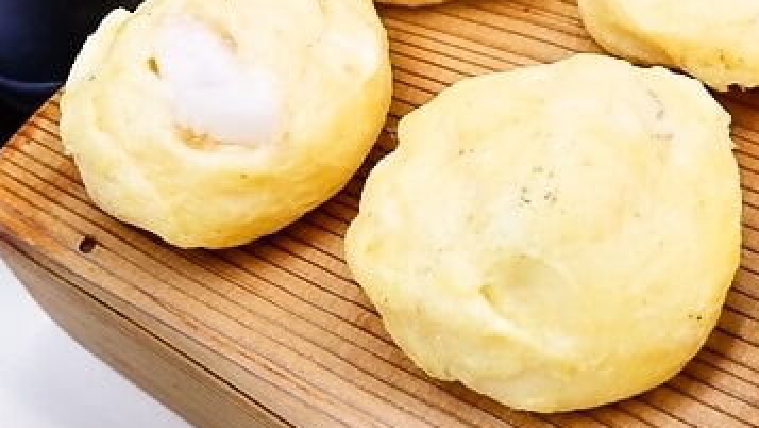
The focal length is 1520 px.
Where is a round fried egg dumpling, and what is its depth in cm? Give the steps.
Location: (553, 233)
Endpoints: (362, 288), (736, 173)
Span in the image = sqrt((736 - 362)**2 + (288 - 173)**2) = 391 px
Physical span ~ 4.9 cm
Depth = focal length * physical span / span in the image = 1520 * 4.9 / 391 = 19.0 cm
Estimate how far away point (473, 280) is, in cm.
18.7
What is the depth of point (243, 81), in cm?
21.1
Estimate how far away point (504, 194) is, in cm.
19.0
